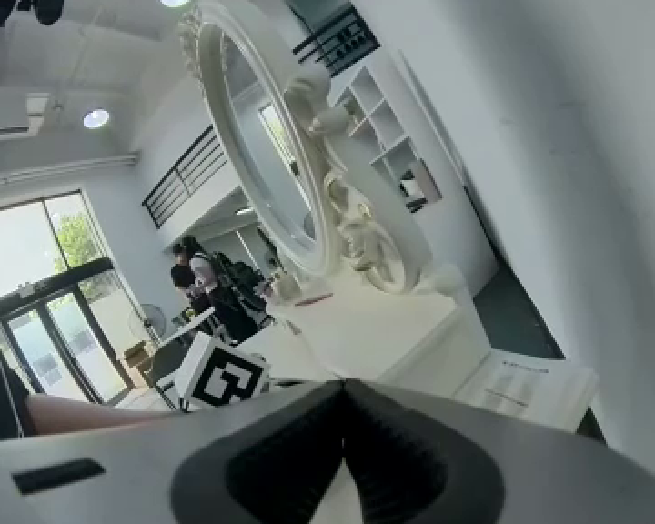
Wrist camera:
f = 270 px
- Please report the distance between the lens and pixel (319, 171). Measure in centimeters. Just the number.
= 37.2
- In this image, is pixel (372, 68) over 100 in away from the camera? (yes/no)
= No
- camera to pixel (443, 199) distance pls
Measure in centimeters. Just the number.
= 192.9
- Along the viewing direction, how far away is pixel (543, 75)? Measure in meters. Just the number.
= 0.271
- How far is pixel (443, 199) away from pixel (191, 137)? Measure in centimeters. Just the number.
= 468.4
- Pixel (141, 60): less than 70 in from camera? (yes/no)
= No
